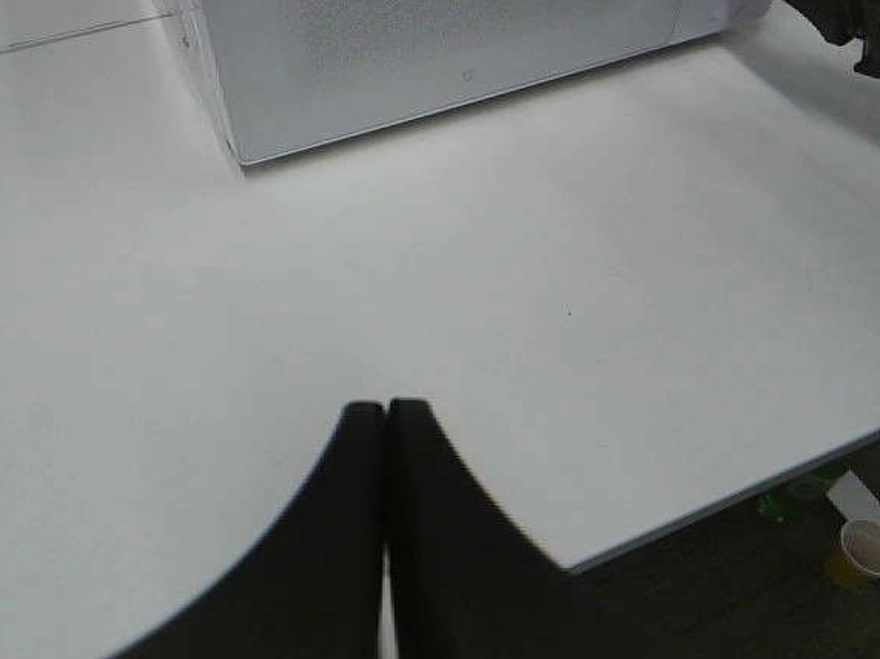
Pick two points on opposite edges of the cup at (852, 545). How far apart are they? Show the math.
Real size ≈ 9.8 cm
Edges: (852, 521), (852, 587)
Size in pixels = 587 - 521 = 66 px
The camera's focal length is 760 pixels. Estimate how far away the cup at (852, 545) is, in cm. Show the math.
Distance from the camera = focal length * real size / size in pixels = 760 * 9.8 / 66 = 112.8 cm
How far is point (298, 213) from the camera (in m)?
0.514
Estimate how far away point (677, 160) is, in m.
0.533
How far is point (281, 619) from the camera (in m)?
0.064
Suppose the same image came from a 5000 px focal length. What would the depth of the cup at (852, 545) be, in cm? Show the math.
Distance from the camera = focal length * real size / size in pixels = 5000 * 9.8 / 66 = 742.4 cm
